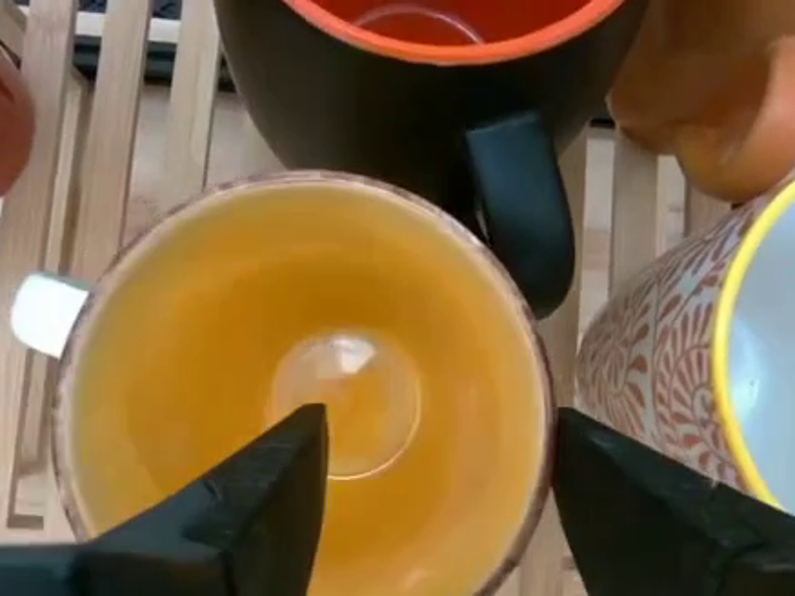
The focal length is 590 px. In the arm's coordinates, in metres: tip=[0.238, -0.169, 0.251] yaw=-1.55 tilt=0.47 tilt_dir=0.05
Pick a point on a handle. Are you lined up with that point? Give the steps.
Handle: at (510, 144)
Going straight down, the gripper lands at: (438, 427)
Gap right in the image ≈ 0.012 m
Gap up in the image ≈ 0.054 m
Image right, in the arm's axes = (cos(yaw), sin(yaw)) = (cos(-1.55), sin(-1.55)) = (0.021, -1.000)
Image up, in the arm's axes = (-sin(yaw), cos(yaw)) = (1.000, 0.021)
Move = gap right × image right + gap up × image up = 0.012 × (0.021, -1.000) + 0.054 × (1.000, 0.021) = (0.054, -0.011) m
New position = tip + move = (0.238, -0.169) + (0.054, -0.011) = (0.292, -0.180) m
Distance to move = √(0.054² + (-0.011)²) = 0.055 m
Lined up (within 0.02 m)? 0.055 ≥ 0.02, so no
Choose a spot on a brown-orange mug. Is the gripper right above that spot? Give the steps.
Brown-orange mug: at (739, 66)
Going straight down, the gripper lands at: (438, 427)
Gap right in the image ≈ 0.075 m
Gap up in the image ≈ 0.087 m
Image right, in the arm's axes = (cos(yaw), sin(yaw)) = (cos(-1.55), sin(-1.55)) = (0.021, -1.000)
Image up, in the arm's axes = (-sin(yaw), cos(yaw)) = (1.000, 0.021)
Move = gap right × image right + gap up × image up = 0.075 × (0.021, -1.000) + 0.087 × (1.000, 0.021) = (0.089, -0.073) m
New position = tip + move = (0.238, -0.169) + (0.089, -0.073) = (0.327, -0.242) m
Distance to move = √(0.089² + (-0.073)²) = 0.115 m
Lined up (within 0.02 m)? 0.115 ≥ 0.02, so no
